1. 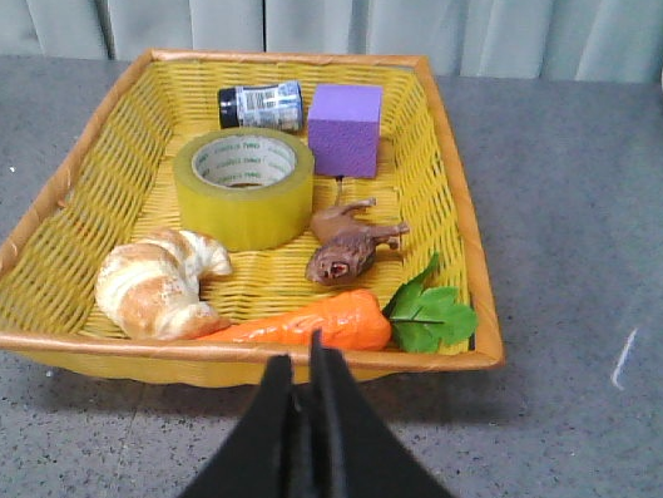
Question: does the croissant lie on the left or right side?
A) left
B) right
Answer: A) left

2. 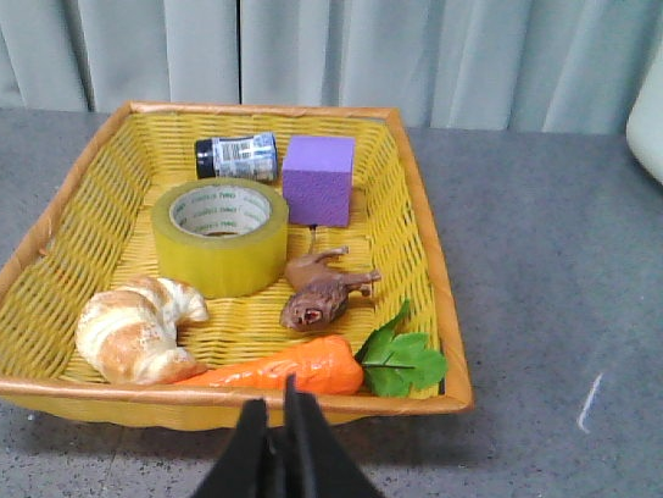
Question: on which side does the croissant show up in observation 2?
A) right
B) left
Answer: B) left

